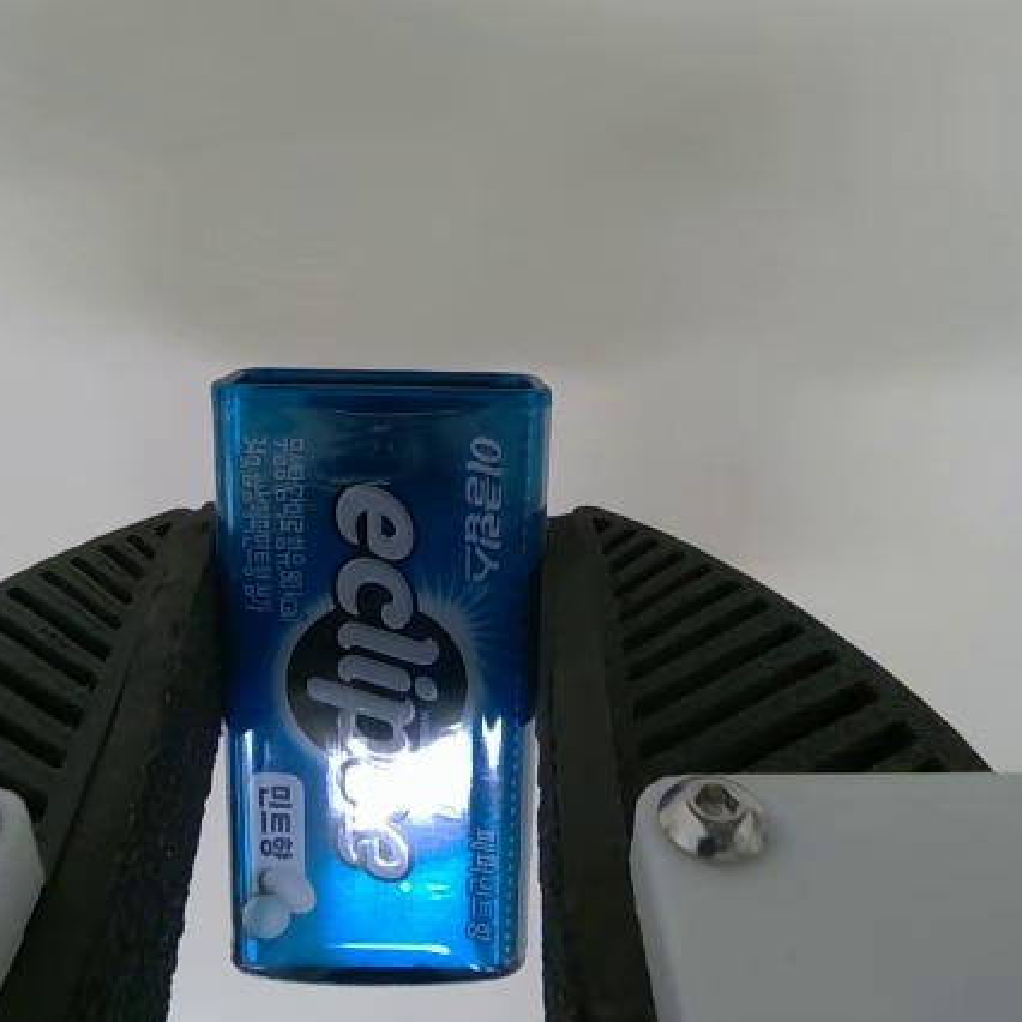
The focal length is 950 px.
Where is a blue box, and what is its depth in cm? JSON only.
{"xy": [380, 495], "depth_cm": 10.5}
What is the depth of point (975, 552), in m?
0.185
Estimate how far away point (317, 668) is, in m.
0.108
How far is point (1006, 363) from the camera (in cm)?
17.9
